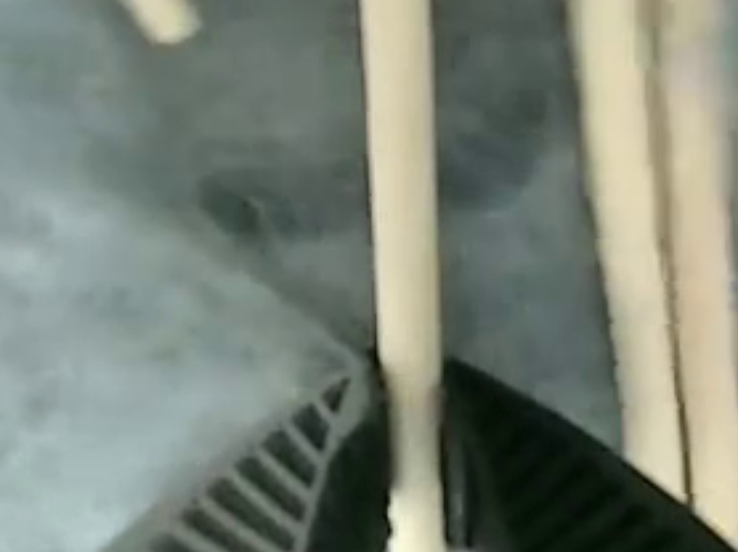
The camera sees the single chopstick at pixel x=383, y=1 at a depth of 11 centimeters.
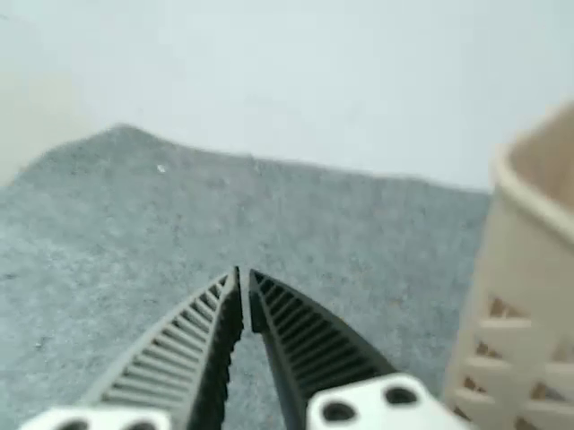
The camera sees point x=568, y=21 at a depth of 25 centimeters.
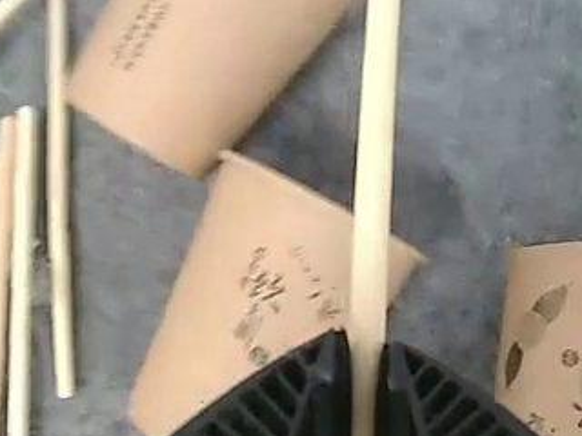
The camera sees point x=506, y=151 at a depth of 31 centimeters.
